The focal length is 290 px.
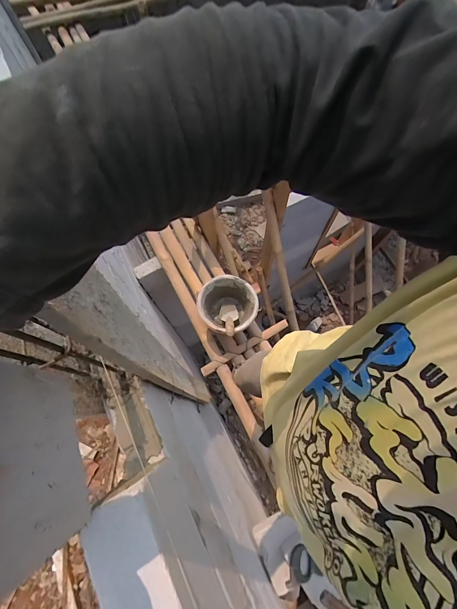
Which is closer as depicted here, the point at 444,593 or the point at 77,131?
the point at 77,131

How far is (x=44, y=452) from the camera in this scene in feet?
0.852

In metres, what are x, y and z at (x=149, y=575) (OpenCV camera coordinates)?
(-0.081, 0.278, 0.299)

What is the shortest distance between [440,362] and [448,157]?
0.110 m

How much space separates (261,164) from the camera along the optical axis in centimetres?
16.5

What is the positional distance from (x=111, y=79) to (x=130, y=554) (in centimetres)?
40.1

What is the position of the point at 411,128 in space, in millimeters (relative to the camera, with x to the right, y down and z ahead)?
(88, -84, 140)

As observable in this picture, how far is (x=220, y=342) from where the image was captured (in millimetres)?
1431

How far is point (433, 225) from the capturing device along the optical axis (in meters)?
0.171

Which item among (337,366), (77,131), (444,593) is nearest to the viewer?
(77,131)

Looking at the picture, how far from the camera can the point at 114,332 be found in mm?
430

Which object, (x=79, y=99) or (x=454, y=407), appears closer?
(x=79, y=99)

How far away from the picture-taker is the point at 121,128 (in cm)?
11.7

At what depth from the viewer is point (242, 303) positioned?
1423 millimetres

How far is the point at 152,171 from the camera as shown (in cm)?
13.1

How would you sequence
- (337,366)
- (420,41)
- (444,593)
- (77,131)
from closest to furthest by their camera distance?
(77,131), (420,41), (444,593), (337,366)

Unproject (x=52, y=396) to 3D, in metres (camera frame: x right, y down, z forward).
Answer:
(-0.183, 0.095, 0.303)

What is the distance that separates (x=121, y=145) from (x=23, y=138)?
0.034 metres

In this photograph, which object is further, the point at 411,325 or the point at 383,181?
the point at 411,325

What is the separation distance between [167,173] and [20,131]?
0.183 feet

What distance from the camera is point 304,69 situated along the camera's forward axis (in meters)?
0.142

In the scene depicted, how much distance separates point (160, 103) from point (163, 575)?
40.7cm

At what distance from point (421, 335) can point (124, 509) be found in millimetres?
336
